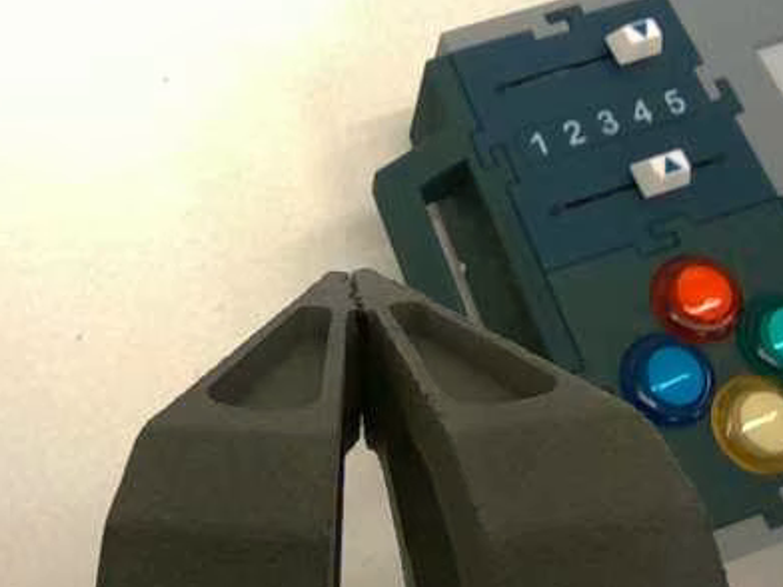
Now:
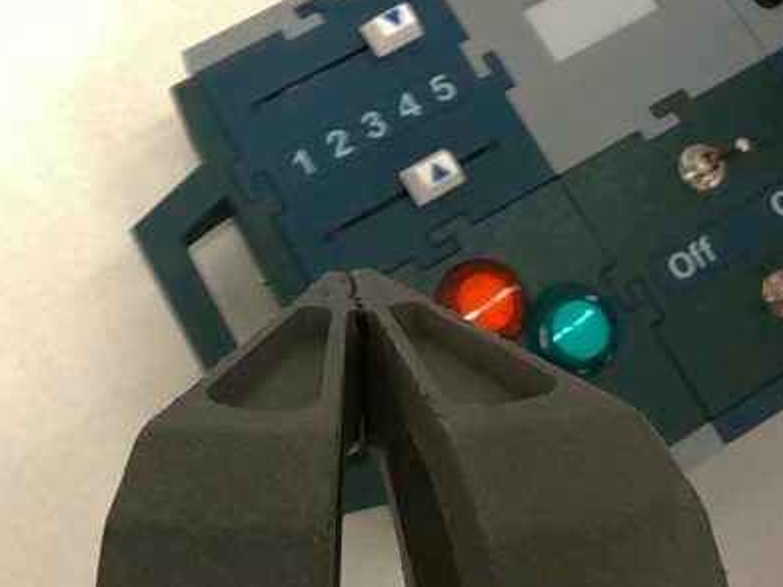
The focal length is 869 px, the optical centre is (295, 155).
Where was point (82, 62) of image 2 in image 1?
[317, 57]
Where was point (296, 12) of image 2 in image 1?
[546, 17]
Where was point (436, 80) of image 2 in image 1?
[669, 94]
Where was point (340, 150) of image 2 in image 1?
[574, 139]
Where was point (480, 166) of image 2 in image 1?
[705, 175]
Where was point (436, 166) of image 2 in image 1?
[669, 160]
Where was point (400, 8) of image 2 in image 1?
[647, 22]
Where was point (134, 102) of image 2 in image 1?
[359, 98]
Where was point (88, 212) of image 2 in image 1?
[303, 185]
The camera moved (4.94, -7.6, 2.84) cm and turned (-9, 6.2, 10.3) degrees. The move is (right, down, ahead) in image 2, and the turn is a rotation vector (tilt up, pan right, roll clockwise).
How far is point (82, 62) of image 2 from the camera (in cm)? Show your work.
In image 1: (317, 57)
Lens distortion: small
Corrected for the turn = (317, 57) rotated by (9, -6.2, -10.3) degrees = (191, -79)
Disparity in y = -79 − 62 = -141 px
Pixels from centre = -79 − 155 = -234 px
Depth = (focal length × move down − pixels from centre × move ahead) / disparity = (869 × (-7.6) − (-234) × 2.84) / (-141) = (-6604.4 − (-664.56)) / (-141) = -5939.84 / (-141) = 42.1 cm
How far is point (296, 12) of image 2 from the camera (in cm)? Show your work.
In image 1: (546, 17)
Lens distortion: small
Corrected for the turn = (546, 17) rotated by (9, -6.2, -10.3) degrees = (414, -158)
Disparity in y = -158 − 12 = -170 px
Pixels from centre = -158 − 155 = -313 px
Depth = (focal length × move down − pixels from centre × move ahead) / disparity = (869 × (-7.6) − (-313) × 2.84) / (-170) = (-6604.4 − (-888.92)) / (-170) = -5715.48 / (-170) = 33.6 cm
